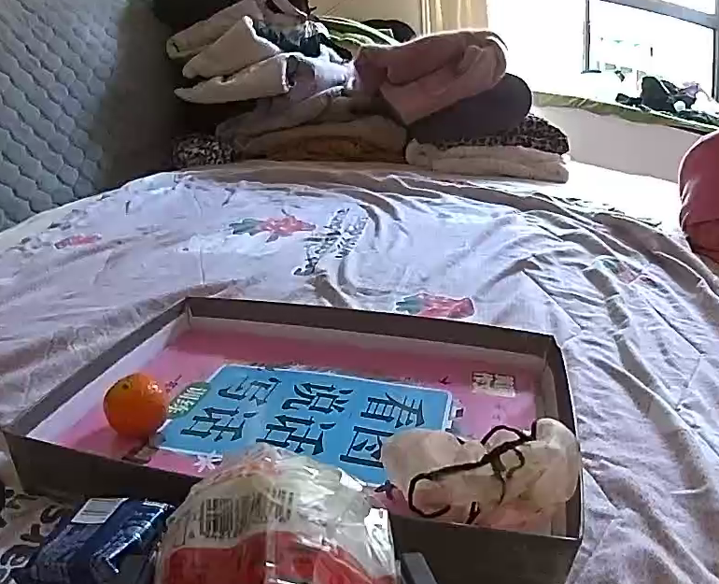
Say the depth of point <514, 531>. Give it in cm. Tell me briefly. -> Somewhere near 20.8 centimeters.
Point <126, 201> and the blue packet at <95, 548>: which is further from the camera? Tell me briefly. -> Looks like point <126, 201>.
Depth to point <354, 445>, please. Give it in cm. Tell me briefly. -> That's 31.7 centimeters.
